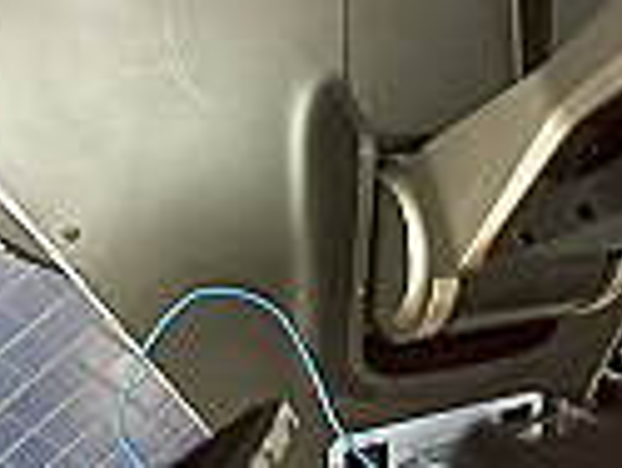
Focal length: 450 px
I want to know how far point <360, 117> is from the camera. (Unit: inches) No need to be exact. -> around 11 inches
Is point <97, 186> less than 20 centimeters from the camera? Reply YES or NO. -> NO
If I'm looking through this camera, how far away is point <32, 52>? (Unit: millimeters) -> around 255 millimeters
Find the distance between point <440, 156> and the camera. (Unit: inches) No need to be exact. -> around 10 inches
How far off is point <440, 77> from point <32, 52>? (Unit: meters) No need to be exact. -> around 0.29 meters
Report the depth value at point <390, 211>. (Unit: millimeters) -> around 277 millimeters
